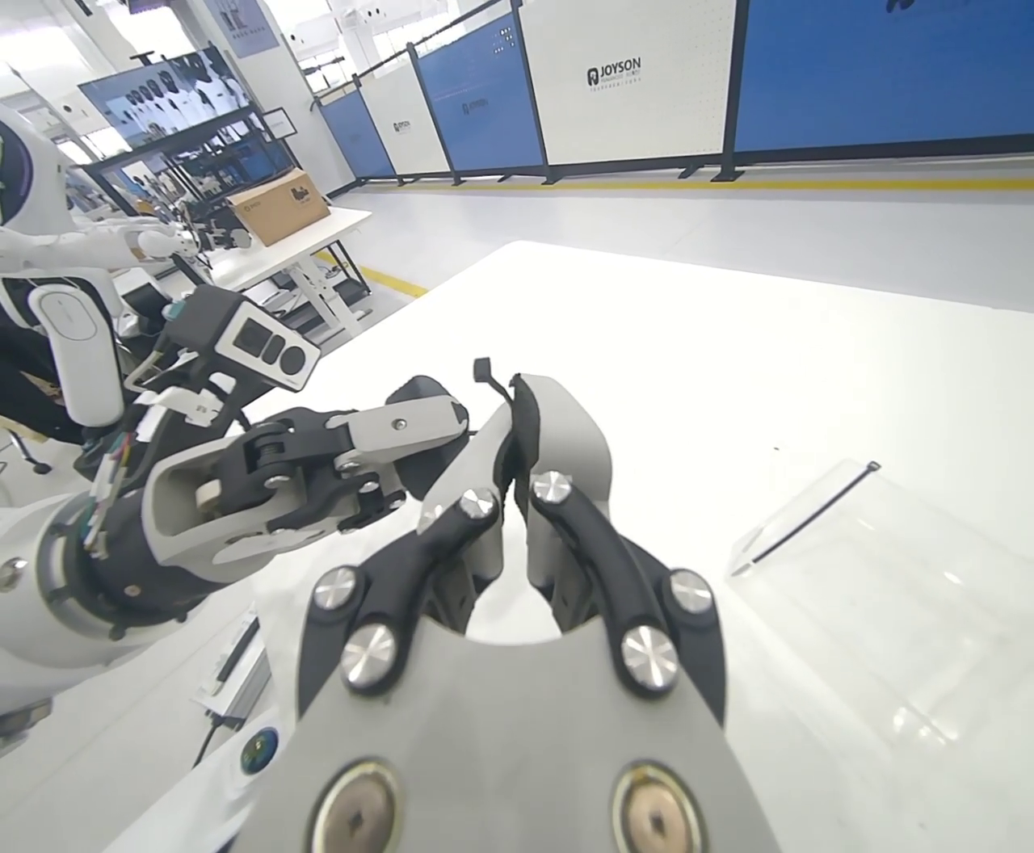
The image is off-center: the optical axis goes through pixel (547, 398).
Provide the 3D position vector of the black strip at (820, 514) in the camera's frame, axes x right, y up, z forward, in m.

0.178, -0.072, 0.228

